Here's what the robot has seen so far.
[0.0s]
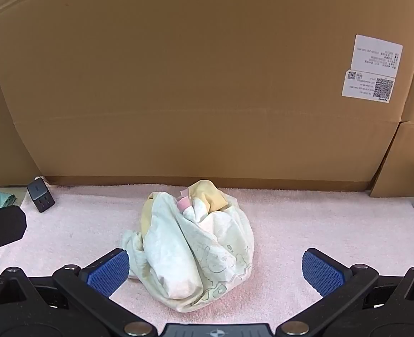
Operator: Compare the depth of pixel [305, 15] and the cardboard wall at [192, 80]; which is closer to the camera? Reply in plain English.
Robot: From the camera's viewpoint, the closer of pixel [305, 15] and the cardboard wall at [192, 80] is pixel [305, 15].
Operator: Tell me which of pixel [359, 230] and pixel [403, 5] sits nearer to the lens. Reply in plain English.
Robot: When pixel [359, 230] and pixel [403, 5] are compared by distance to the camera, the closer is pixel [403, 5].
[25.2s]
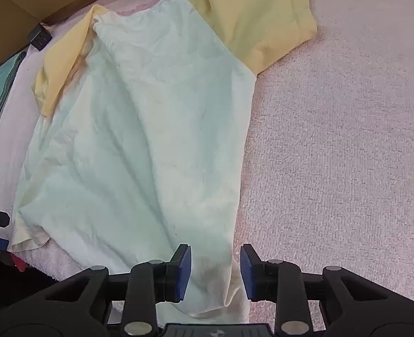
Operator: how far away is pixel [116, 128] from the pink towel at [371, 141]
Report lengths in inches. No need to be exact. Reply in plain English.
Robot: The straight-line distance between the pink towel at [371, 141] and pixel [116, 128] is 9 inches.
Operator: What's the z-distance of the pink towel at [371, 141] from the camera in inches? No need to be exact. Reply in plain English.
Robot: Relative to the camera, the pink towel at [371, 141] sits at a depth of 7 inches.
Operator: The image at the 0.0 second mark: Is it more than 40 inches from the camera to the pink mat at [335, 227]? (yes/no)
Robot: No
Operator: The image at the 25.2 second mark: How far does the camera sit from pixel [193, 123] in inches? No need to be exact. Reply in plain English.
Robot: The camera is separated from pixel [193, 123] by 9 inches.
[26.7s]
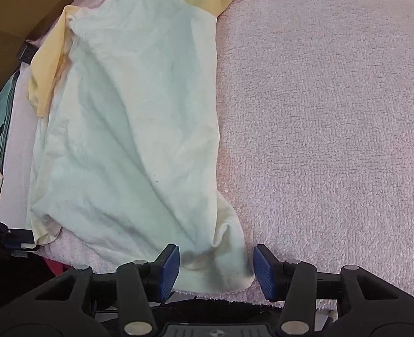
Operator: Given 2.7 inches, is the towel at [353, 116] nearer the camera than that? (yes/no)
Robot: No
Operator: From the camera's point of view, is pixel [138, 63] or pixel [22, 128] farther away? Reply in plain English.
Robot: Between pixel [22, 128] and pixel [138, 63], the greater distance from the camera belongs to pixel [22, 128].
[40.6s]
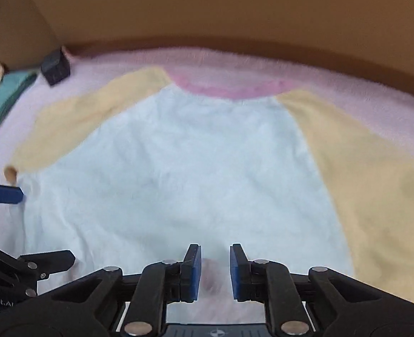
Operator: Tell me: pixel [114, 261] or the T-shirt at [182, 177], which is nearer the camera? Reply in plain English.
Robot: In this photo, of pixel [114, 261] and the T-shirt at [182, 177], the one closer to the camera is pixel [114, 261].
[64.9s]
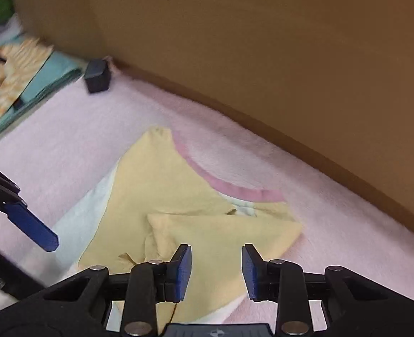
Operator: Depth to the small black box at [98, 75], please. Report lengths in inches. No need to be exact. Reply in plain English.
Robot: The distance between the lens and the small black box at [98, 75] is 17 inches.
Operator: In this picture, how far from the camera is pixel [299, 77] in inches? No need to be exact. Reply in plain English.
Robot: Along the camera's viewing axis, pixel [299, 77] is 9 inches out.
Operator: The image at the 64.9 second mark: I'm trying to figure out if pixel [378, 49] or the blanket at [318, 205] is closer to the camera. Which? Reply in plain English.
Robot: Comparing pixel [378, 49] and the blanket at [318, 205], the smaller distance from the camera belongs to pixel [378, 49].
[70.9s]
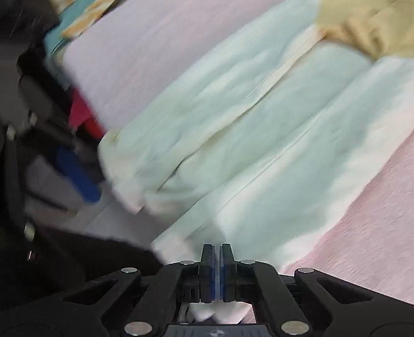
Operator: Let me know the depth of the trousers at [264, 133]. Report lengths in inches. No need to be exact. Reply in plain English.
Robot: The camera's distance to the trousers at [264, 133] comes out to 9 inches.
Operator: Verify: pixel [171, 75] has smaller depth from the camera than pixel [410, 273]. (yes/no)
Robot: No
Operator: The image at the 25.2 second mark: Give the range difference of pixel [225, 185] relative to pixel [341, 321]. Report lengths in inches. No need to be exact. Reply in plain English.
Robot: The extra depth of pixel [225, 185] over pixel [341, 321] is 6 inches.
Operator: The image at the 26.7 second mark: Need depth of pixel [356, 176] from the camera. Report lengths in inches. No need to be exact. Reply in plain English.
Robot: In camera coordinates, pixel [356, 176] has a depth of 6 inches.
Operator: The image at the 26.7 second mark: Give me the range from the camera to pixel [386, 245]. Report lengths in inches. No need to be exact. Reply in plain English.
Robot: The camera sees pixel [386, 245] at a depth of 5 inches.
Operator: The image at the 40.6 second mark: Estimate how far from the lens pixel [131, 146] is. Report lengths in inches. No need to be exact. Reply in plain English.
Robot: Pixel [131, 146] has a depth from the camera of 10 inches.
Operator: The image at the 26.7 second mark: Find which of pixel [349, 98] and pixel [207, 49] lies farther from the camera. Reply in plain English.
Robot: Between pixel [349, 98] and pixel [207, 49], the greater distance from the camera belongs to pixel [207, 49].
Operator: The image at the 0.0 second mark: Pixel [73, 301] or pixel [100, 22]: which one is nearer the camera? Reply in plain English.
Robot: For pixel [73, 301] versus pixel [100, 22], closer to the camera is pixel [73, 301].
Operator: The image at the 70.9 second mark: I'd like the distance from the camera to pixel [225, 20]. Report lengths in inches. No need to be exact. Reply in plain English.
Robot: Measured from the camera, pixel [225, 20] is 12 inches away.
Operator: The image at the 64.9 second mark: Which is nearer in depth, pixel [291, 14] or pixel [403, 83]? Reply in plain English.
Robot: In the comparison between pixel [291, 14] and pixel [403, 83], the closer to the camera is pixel [403, 83].
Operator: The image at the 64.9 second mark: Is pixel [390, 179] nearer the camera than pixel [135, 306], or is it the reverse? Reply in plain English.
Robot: Of pixel [390, 179] and pixel [135, 306], the shallower in depth is pixel [135, 306].
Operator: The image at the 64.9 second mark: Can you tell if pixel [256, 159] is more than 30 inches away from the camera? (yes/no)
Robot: No
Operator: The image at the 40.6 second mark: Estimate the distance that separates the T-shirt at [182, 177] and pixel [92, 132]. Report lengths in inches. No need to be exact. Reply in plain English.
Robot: Measured point to point, the T-shirt at [182, 177] and pixel [92, 132] are 6 inches apart.
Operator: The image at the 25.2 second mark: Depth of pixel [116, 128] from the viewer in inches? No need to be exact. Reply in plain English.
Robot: The depth of pixel [116, 128] is 10 inches.
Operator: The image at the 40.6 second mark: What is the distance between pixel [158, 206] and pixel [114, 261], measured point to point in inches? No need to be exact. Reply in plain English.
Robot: Measured point to point, pixel [158, 206] and pixel [114, 261] are 2 inches apart.
